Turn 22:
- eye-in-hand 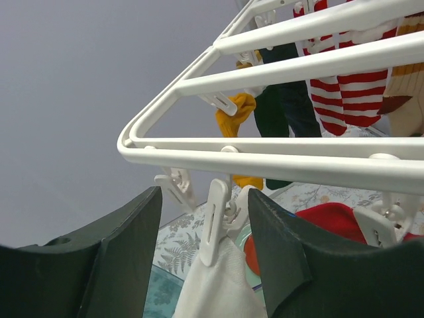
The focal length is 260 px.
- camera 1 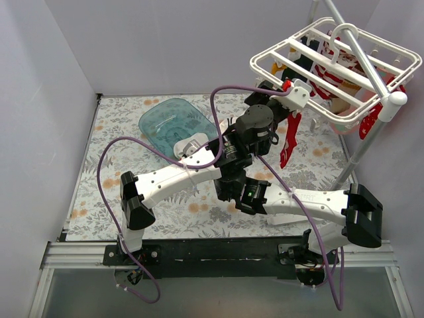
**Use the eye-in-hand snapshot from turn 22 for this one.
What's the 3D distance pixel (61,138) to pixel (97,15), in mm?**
About 267 millimetres

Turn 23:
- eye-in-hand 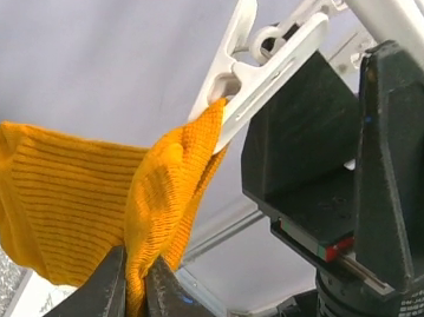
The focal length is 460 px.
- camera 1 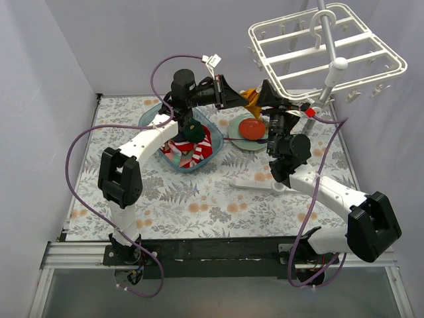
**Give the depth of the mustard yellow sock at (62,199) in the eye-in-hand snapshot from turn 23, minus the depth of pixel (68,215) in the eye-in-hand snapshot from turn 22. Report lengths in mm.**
-531 millimetres

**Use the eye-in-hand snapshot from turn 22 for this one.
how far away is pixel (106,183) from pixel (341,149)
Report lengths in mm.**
About 633 millimetres

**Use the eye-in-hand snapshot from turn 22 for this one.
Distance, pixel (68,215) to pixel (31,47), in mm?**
About 408 millimetres

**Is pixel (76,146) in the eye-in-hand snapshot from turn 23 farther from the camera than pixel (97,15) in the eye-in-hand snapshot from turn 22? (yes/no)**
No

